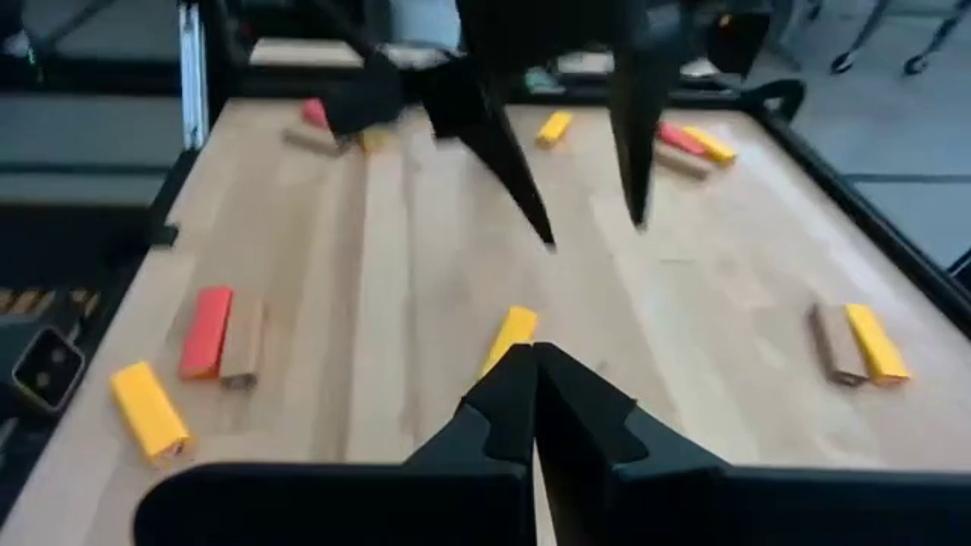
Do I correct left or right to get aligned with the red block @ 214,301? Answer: left
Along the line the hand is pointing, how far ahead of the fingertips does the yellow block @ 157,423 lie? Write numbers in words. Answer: fifteen centimetres
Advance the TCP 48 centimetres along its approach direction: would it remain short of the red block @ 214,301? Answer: no
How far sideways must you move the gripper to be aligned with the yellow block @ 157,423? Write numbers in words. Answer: left: twenty-two centimetres
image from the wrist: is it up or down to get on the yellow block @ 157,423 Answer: down
